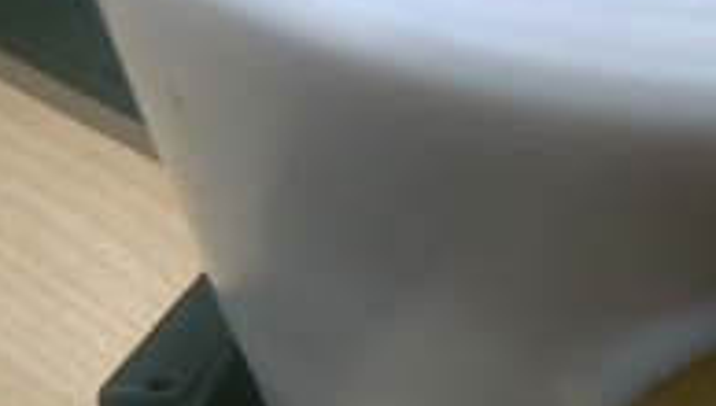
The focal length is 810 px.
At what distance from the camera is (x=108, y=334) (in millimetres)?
203

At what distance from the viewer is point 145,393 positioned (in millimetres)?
70

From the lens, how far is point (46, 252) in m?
0.220

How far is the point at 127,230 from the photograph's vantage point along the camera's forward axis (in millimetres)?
223

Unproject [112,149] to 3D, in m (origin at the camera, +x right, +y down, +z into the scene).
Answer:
(-0.069, -0.015, 0.242)

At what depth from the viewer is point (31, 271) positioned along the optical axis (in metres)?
0.217

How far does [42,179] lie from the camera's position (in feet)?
0.777

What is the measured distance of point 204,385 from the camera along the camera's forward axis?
73 mm

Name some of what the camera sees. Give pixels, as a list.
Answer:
- container [518, 223]

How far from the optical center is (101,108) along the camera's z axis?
0.245 m
